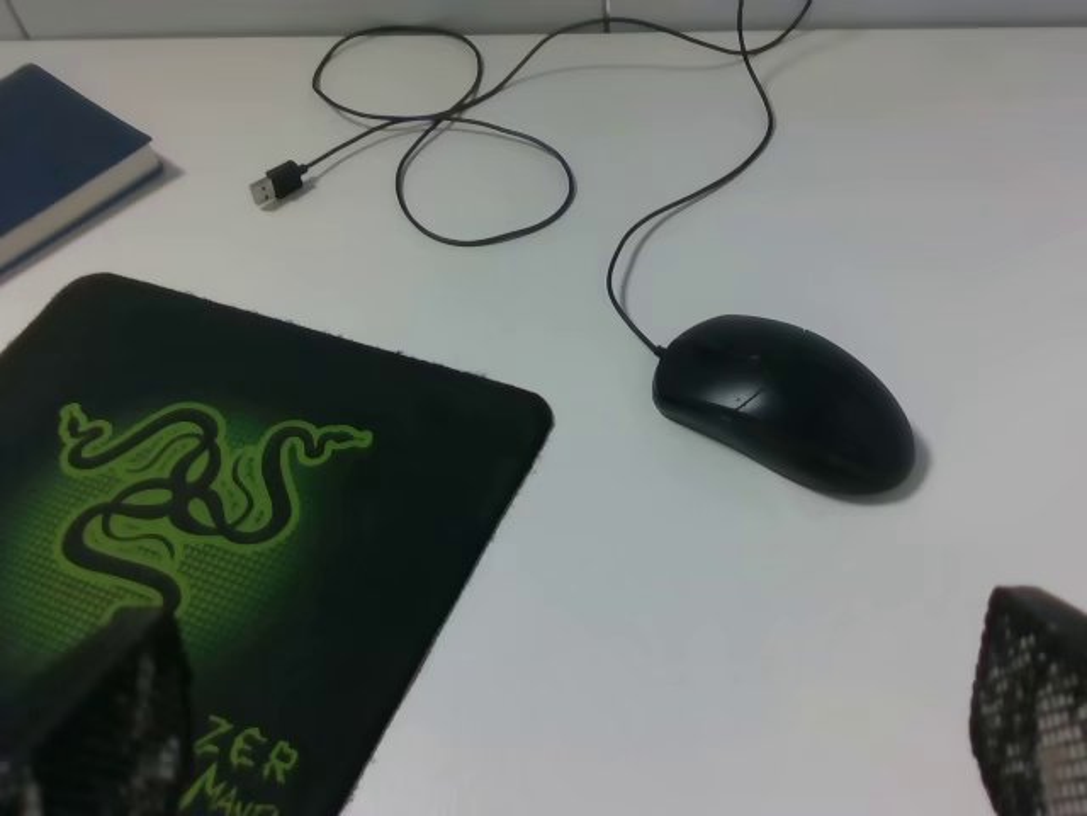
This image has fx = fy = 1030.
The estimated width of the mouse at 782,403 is 6 centimetres.
